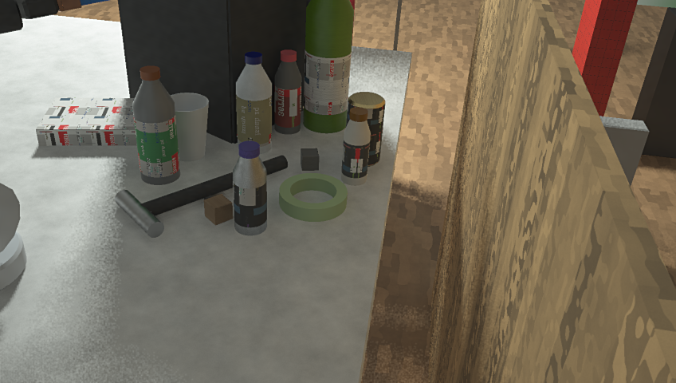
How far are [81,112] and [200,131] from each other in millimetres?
264

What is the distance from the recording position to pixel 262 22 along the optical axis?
1.178m

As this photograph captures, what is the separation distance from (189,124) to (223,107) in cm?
10.3

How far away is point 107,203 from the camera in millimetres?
1045

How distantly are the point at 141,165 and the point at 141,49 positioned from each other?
31.3 centimetres

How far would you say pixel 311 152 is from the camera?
1.161m

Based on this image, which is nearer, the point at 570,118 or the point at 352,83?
the point at 570,118

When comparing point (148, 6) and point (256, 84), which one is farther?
point (148, 6)

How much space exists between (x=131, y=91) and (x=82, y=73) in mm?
194

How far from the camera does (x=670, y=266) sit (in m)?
2.314

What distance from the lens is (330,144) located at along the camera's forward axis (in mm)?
1257

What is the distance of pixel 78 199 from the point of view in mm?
1050

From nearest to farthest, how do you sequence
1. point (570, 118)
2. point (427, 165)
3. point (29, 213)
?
point (570, 118)
point (29, 213)
point (427, 165)

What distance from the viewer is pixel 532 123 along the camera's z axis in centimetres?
72.5

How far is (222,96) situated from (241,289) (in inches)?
17.45

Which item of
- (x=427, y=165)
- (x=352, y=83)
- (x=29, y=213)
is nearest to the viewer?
(x=29, y=213)

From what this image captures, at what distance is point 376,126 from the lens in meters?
1.147

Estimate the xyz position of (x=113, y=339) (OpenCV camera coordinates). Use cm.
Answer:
(-27.3, 18.0, 79.8)

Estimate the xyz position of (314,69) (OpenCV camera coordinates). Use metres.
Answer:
(-0.044, -0.228, 1.230)

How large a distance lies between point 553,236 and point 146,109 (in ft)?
2.278

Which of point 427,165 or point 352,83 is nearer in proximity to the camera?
point 352,83

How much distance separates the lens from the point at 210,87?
120.8cm

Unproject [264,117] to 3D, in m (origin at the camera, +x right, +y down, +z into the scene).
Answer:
(-0.132, -0.132, 1.174)
